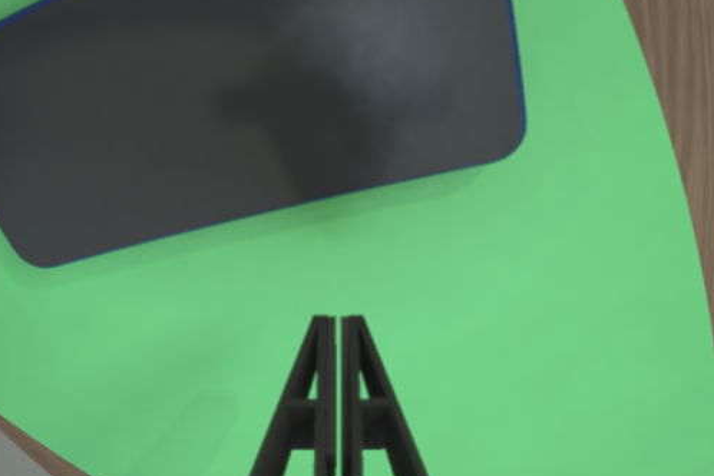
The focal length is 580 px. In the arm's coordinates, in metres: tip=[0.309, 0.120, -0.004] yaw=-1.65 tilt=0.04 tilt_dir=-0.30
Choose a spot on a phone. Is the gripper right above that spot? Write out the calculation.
Phone: at (232, 85)
Where the gripper would land: (337, 255)
Gap right in the picture ≈ -0.024 m
Gap up in the picture ≈ 0.056 m
Picture right, in the arm's axes = (cos(yaw), sin(yaw)) = (cos(-1.65), sin(-1.65)) = (-0.079, -0.997)
Picture up, in the arm's axes = (-sin(yaw), cos(yaw)) = (0.997, -0.079)
Move = gap right * picture right + gap up * picture up = -0.024 * (-0.079, -0.997) + 0.056 * (0.997, -0.079) = (0.058, 0.020) m
Goal = tip + move = (0.309, 0.120) + (0.058, 0.020) = (0.367, 0.140) m
Length of the move = sqrt(0.058^2 + 0.020^2) = 0.061 m
Lined up (within 0.02 m)? 0.061 >= 0.02, so no
